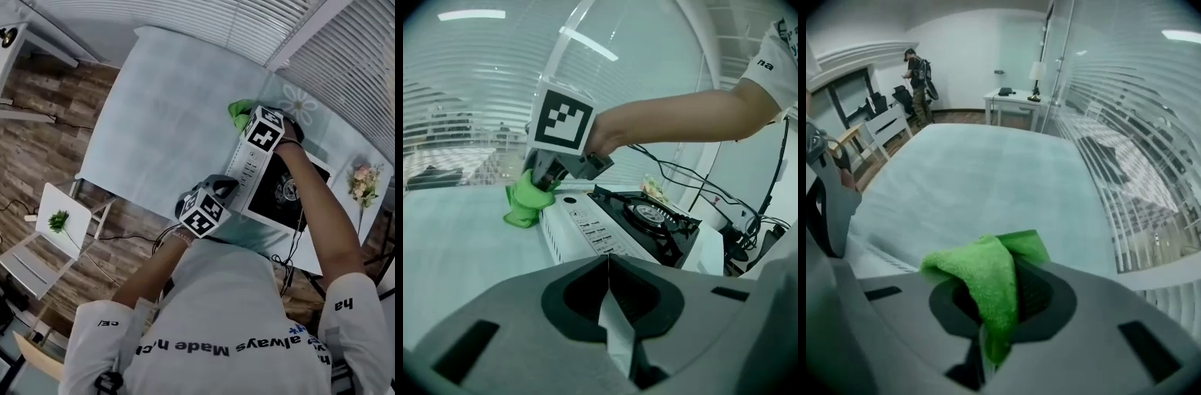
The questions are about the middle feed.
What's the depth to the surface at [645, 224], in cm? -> 19.2 cm
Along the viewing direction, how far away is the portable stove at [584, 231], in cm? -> 14.5 cm
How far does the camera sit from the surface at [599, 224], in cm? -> 16.6 cm
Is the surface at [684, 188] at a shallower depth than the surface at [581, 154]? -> No
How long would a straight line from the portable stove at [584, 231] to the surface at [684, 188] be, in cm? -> 204.7 cm
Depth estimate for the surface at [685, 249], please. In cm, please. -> 15.6 cm
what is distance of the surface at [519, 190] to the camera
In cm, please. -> 15.9 cm
